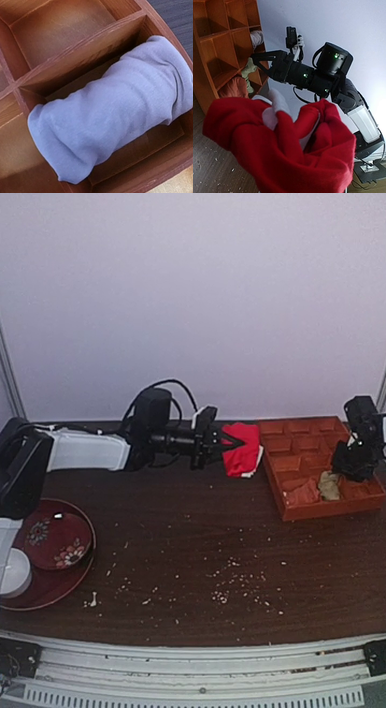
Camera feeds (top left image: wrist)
Query: How wide does the hand have to open to take the lavender-grey rolled cloth @ x=111, y=112?
Result: 0.037 meters
Query: Give me the depth of the lavender-grey rolled cloth @ x=111, y=112.
Result: 0.082 meters
